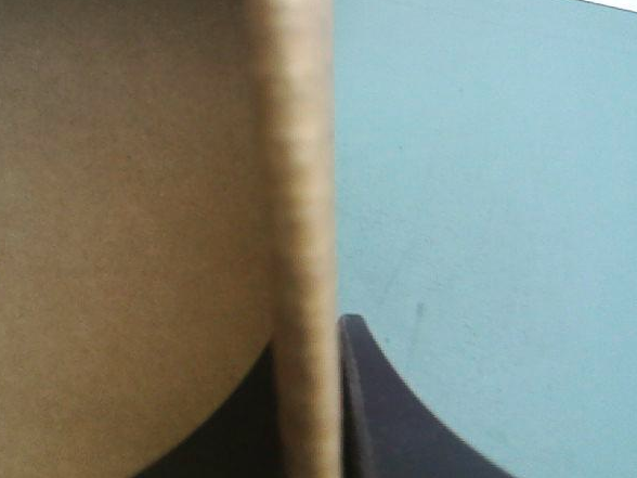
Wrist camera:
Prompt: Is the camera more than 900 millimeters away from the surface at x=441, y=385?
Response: No

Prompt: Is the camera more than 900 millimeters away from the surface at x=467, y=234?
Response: No

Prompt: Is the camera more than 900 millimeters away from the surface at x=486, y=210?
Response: No

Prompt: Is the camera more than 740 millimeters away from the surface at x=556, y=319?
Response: No

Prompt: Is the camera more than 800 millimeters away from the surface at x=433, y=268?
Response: No

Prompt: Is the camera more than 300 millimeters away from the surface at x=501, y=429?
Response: Yes

